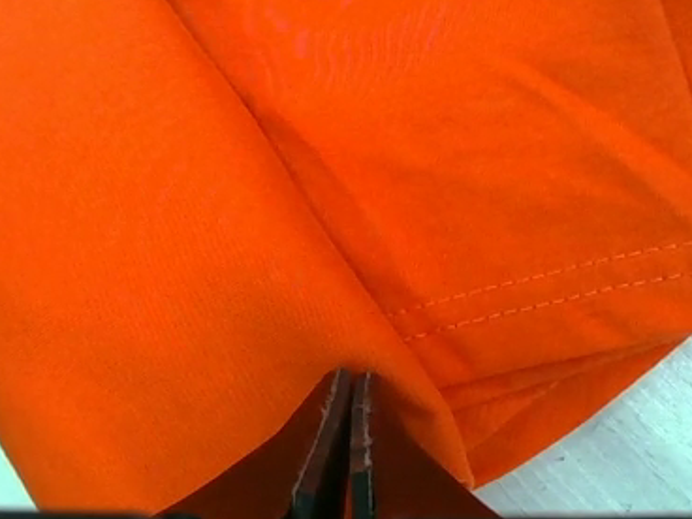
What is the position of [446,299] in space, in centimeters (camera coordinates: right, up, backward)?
(2.3, -0.9, -16.9)

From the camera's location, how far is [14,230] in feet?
0.540

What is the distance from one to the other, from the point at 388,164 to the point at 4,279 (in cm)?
8.9

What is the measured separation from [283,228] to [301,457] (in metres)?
0.069

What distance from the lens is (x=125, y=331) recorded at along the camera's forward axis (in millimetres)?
158

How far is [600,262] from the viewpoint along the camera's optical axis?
0.158 meters

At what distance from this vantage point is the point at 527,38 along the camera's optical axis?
162 millimetres

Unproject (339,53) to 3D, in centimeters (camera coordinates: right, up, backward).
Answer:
(-0.1, 4.8, -17.6)

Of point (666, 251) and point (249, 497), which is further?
point (666, 251)

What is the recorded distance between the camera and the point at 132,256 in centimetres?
15.9

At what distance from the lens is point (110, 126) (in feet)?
0.532

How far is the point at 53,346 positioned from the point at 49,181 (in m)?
0.036

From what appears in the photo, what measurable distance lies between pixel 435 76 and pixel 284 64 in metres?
0.037

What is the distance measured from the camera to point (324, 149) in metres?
0.180

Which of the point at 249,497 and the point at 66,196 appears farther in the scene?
the point at 66,196

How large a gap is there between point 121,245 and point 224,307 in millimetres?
27

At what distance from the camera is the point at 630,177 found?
0.508ft

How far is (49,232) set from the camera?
163 millimetres

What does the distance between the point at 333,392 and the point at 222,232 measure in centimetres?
4.5

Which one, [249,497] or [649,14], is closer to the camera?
[249,497]

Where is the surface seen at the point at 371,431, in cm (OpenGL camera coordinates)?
(0.4, -2.6, -10.8)
